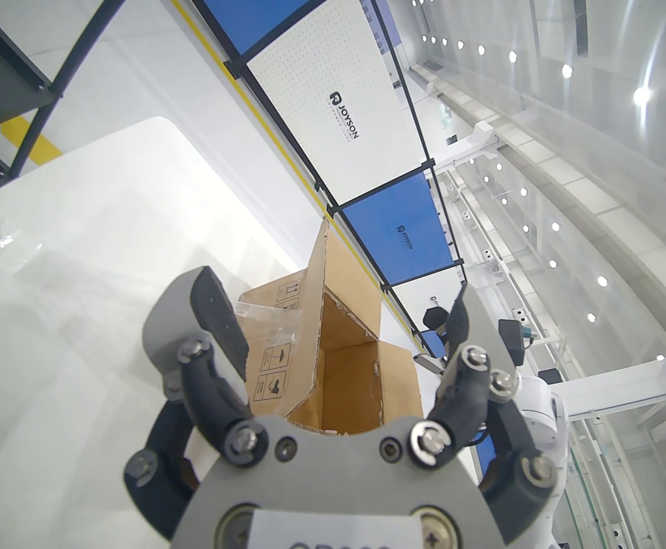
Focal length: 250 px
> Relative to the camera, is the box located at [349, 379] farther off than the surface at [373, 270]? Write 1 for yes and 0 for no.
0
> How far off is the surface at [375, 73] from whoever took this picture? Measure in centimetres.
The depth is 193.0 centimetres.
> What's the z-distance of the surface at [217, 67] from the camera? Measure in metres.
Estimated at 1.806 metres.
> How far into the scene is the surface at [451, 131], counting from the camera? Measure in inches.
Roughly 233.2 inches.
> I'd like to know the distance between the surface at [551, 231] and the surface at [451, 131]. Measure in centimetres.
Roughly 322.1 centimetres.
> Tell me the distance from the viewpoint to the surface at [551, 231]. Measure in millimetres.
5136 millimetres, roughly.
